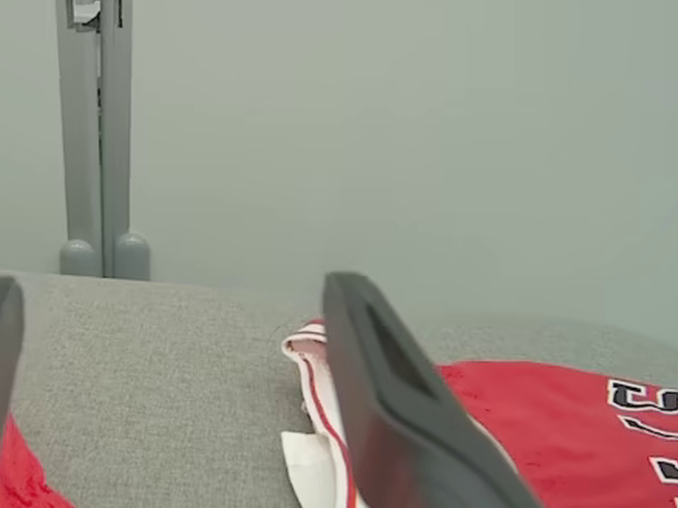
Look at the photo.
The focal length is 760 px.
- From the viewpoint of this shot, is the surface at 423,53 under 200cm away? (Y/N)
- Y
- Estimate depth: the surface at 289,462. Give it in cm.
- Roughly 32.6cm.
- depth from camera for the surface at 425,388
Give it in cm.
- Close to 8.9cm.
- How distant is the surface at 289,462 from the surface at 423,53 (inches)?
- Just about 20.1in.
